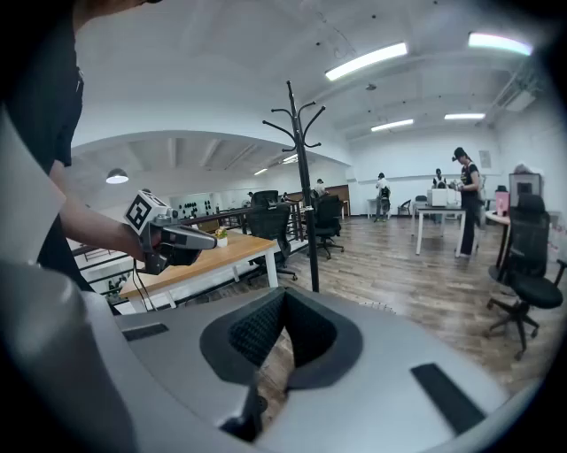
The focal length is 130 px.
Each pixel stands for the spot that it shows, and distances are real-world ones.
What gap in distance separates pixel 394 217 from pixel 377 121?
3269 millimetres

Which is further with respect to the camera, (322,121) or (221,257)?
(322,121)

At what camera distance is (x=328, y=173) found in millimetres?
5530

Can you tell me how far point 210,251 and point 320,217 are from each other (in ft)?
7.082

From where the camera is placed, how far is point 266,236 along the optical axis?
147.1 centimetres

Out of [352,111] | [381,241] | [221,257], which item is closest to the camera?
[221,257]

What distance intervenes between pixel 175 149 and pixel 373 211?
7.677 meters

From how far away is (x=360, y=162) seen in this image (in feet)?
14.587

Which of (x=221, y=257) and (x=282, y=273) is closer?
(x=221, y=257)

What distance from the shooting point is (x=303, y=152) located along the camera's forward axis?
71.0cm

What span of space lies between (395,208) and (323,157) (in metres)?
3.166

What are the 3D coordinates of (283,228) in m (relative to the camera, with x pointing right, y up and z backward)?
(-0.025, -0.061, -1.567)

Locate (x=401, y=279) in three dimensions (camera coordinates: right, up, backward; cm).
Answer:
(136.8, -65.9, -122.1)

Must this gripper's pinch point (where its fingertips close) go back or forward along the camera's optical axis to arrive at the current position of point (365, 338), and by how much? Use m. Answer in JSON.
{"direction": "back", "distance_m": 0.061}

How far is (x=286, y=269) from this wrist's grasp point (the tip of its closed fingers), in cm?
198.9

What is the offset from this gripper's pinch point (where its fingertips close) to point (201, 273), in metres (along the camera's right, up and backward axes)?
(-0.457, -0.224, -0.532)

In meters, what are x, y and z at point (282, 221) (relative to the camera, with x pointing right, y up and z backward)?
(-0.044, 0.022, -1.514)

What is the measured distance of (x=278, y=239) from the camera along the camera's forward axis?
1495mm

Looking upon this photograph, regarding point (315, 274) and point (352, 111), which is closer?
point (315, 274)

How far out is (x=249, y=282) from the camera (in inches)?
65.90

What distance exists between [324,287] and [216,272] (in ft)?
4.014

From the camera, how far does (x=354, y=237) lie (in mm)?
2879

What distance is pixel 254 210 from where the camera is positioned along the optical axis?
1274 mm

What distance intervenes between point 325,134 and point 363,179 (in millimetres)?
2329

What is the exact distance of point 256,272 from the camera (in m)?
1.917

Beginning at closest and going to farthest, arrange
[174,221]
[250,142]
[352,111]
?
[174,221]
[250,142]
[352,111]

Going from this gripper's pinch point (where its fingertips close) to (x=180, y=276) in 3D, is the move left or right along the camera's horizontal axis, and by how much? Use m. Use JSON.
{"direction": "left", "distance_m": 0.541}
